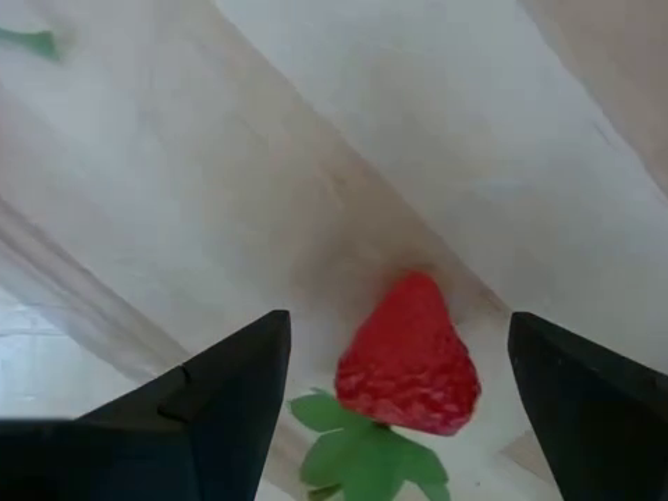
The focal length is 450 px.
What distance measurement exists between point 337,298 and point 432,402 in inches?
1.36

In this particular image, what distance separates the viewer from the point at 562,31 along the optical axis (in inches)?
3.53

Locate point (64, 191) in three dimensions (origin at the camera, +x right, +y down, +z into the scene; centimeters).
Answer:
(-6.2, -1.4, 10.9)

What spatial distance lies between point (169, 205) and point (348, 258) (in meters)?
0.044

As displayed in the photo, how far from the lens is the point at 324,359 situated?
4.72 inches

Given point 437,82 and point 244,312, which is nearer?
point 437,82

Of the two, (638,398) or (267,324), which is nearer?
(638,398)

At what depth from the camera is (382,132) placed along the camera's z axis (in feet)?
0.325

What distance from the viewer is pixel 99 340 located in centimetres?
12.2

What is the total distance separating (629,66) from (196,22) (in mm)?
90

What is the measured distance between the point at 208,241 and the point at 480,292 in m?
0.067

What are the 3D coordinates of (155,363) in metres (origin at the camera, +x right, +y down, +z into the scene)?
(-0.048, 0.030, 0.124)

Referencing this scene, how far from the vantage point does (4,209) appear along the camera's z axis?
4.37 inches

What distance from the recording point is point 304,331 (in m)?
0.117

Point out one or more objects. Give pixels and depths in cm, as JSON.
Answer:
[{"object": "strawberry", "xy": [409, 368], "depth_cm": 9.4}]

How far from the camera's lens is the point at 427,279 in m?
0.109

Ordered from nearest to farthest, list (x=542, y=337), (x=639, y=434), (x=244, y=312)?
(x=639, y=434), (x=542, y=337), (x=244, y=312)

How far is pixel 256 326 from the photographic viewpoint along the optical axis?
96 millimetres
